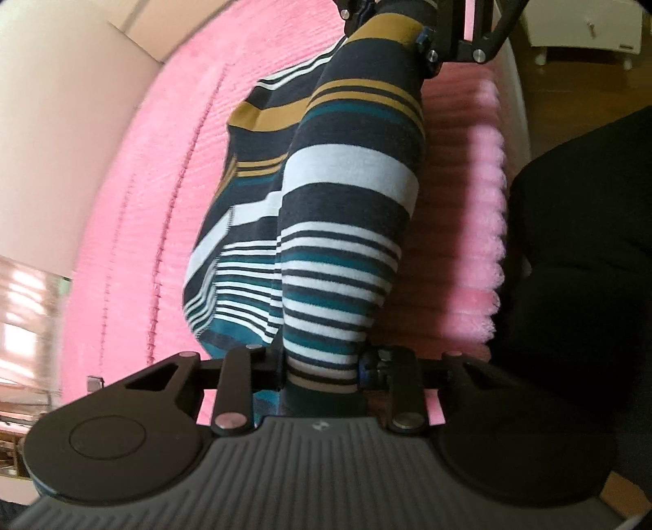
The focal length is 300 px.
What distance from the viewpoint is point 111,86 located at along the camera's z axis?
95.3cm

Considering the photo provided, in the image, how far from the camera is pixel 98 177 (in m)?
1.137

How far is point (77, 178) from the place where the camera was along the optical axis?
1.035m

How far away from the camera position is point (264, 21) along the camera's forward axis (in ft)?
1.639

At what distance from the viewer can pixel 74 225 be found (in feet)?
3.386

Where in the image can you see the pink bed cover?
(142, 203)

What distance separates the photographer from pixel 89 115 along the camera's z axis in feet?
3.367

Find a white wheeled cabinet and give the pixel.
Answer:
[582, 29]

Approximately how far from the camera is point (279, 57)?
0.395 meters

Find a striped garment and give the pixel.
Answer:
(350,179)
